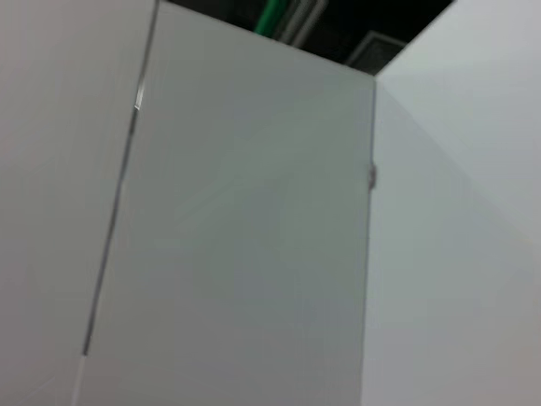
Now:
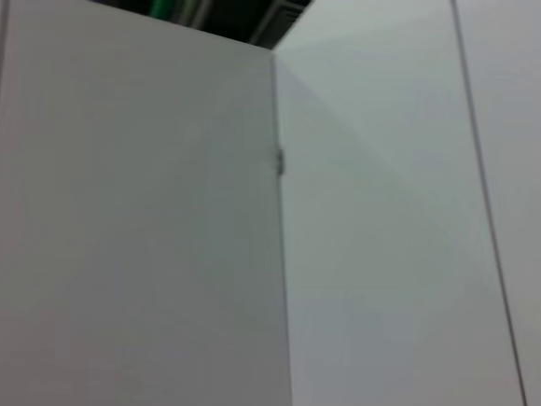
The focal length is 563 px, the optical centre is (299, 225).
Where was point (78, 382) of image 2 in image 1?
[181, 346]
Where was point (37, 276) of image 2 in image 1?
[158, 250]
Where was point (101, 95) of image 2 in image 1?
[225, 103]
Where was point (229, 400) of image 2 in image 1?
[305, 385]
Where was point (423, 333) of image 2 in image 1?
[498, 339]
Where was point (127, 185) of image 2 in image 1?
[238, 182]
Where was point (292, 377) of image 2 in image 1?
[364, 373]
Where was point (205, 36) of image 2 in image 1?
[317, 59]
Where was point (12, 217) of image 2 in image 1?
[143, 198]
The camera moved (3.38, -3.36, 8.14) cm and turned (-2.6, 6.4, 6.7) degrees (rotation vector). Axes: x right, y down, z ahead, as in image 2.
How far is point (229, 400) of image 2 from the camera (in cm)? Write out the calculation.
Same point in image 1: (305, 385)
Lens distortion: small
With the camera's turn undone = (305, 385) rotated by (2.6, -6.4, -6.7) degrees = (259, 360)
Parallax in y = 360 - 400 = -40 px
Pixels from centre = 360 - 225 = 135 px
Depth = (focal length * move down - pixels from centre * move ahead) / parallax = (563 * (-3.36) - 135 * 8.14) / (-40) = (-1891.68 - 1098.9) / (-40) = -2990.58 / (-40) = 74.8 cm
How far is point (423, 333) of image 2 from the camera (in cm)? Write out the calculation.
Same point in image 1: (498, 339)
Lens distortion: small
With the camera's turn undone = (498, 339) rotated by (2.6, -6.4, -6.7) degrees = (439, 290)
Parallax in y = 290 - 333 = -43 px
Pixels from centre = 290 - 225 = 65 px
Depth = (focal length * move down - pixels from centre * move ahead) / parallax = (563 * (-3.36) - 65 * 8.14) / (-43) = (-1891.68 - 529.1) / (-43) = -2420.78 / (-43) = 56.3 cm
